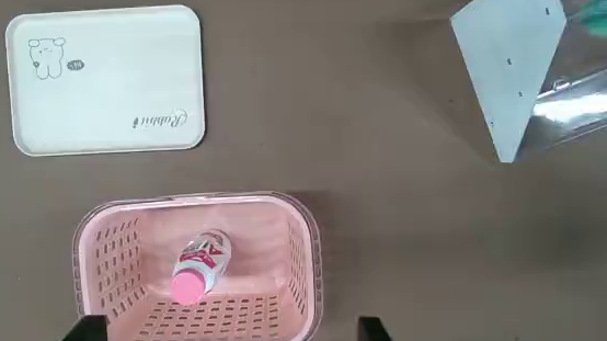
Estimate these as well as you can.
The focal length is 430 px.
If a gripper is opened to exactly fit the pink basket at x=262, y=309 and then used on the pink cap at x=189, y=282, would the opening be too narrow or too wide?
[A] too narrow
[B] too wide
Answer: B
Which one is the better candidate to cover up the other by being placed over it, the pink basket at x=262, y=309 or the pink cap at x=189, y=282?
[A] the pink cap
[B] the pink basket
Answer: B
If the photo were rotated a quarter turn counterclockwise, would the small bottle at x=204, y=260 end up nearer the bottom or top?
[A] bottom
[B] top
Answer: A
